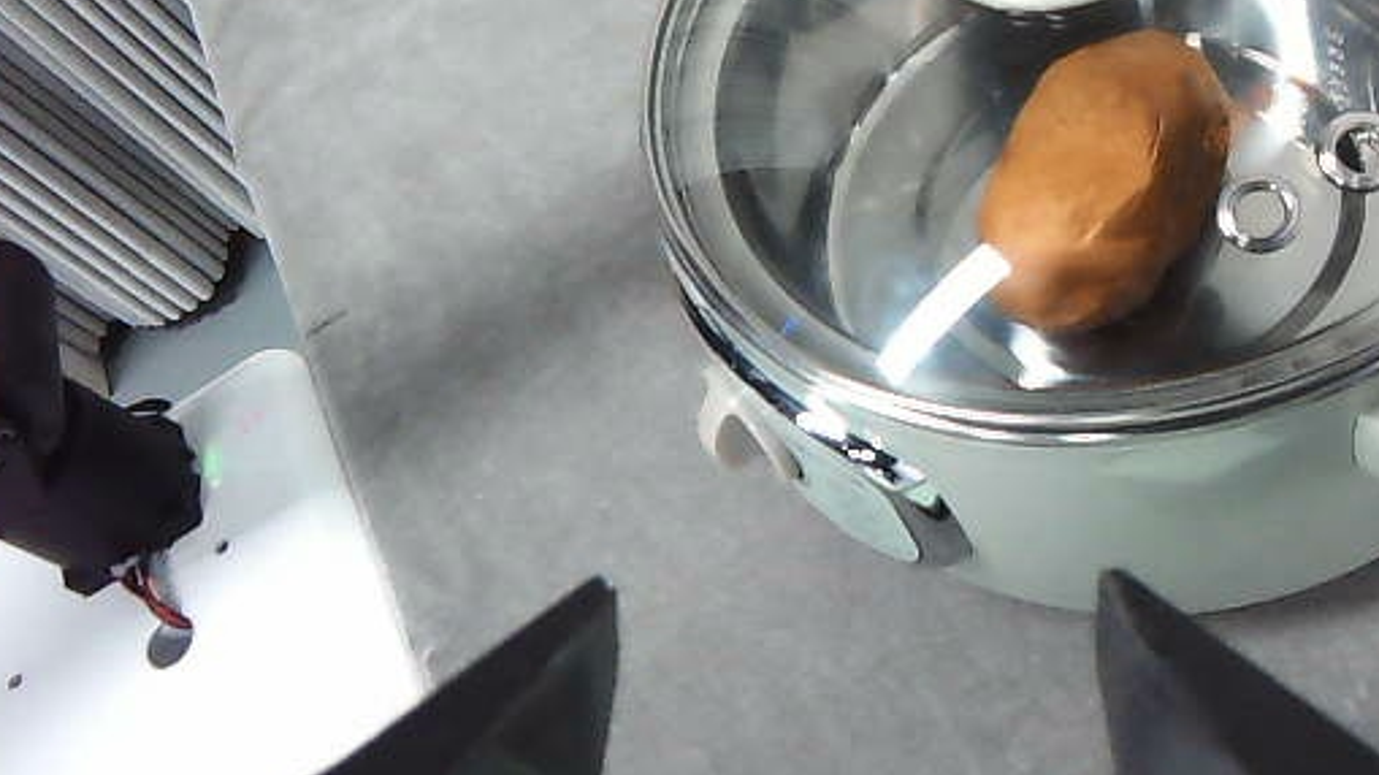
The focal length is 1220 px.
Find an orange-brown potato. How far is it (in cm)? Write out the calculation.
Location: (1109, 169)
Edges: (1032, 327), (1177, 36)
Apparent size = √((1177 − 1032)² + (327 − 36)²) = 325 px
Real size ≈ 8.9 cm
Distance from the camera = focal length × real size / apparent size = 1220 × 8.9 / 325 = 33.4 cm
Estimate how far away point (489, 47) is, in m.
0.57
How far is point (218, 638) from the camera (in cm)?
47.6
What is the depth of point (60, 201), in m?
1.55
